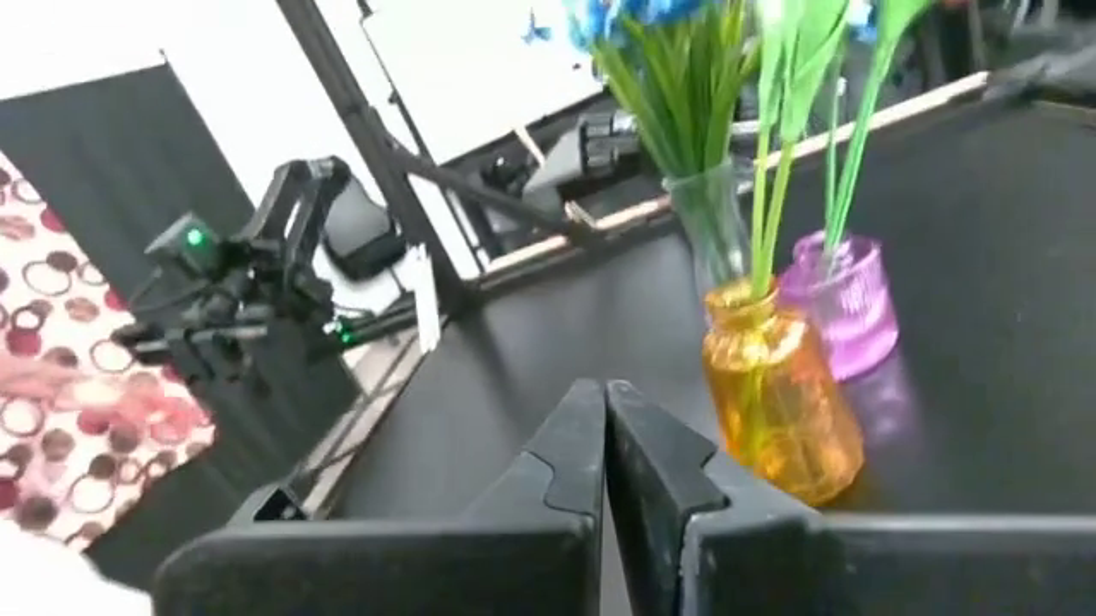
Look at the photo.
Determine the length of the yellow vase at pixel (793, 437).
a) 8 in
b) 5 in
b

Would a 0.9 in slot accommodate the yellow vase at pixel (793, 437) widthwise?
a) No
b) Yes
a

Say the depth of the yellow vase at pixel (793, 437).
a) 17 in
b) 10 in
b

